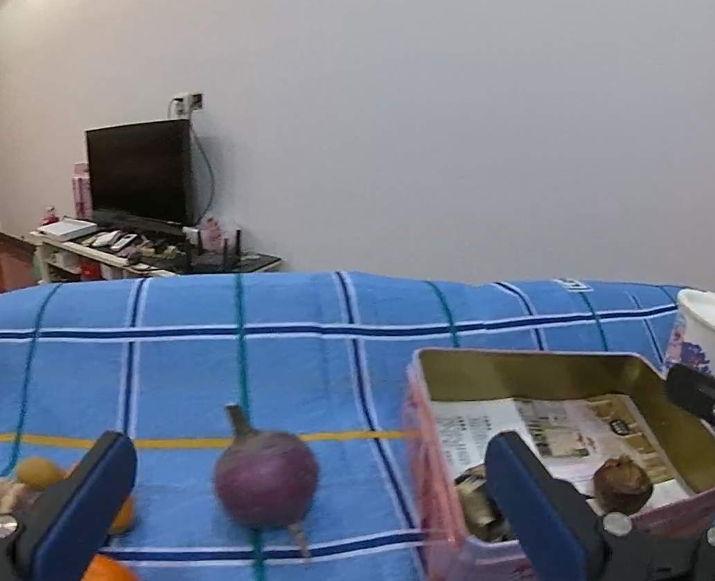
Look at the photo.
> How far does the point at x=27, y=271 lie from the point of view of this shot (mm)? No need to be exact.
about 2518 mm
> Work out how far the purple round fruit at pixel x=266, y=479 is from the camera's viewpoint. Answer in mm. No need to be exact.
about 169 mm
> The point at x=234, y=194 closer than the blue checked cloth at pixel x=197, y=340? (yes/no)
no
> Which is nearer in depth, the point at x=611, y=97 or the point at x=134, y=518?
the point at x=134, y=518
> From the viewpoint of this shot, is the point at x=32, y=431 under 500 mm away? (yes/no)
yes
> Looking at this photo, what's the depth of the point at x=64, y=429 (mm)? No need to be exact.
about 209 mm
> How much distance separates the camera from the point at x=484, y=553 (mm)? No need to be exact.
about 134 mm
> If you stretched a string from the purple round fruit at pixel x=266, y=479 straight to the blue checked cloth at pixel x=197, y=340, how long would it be (mm)? No need to be exact.
about 133 mm
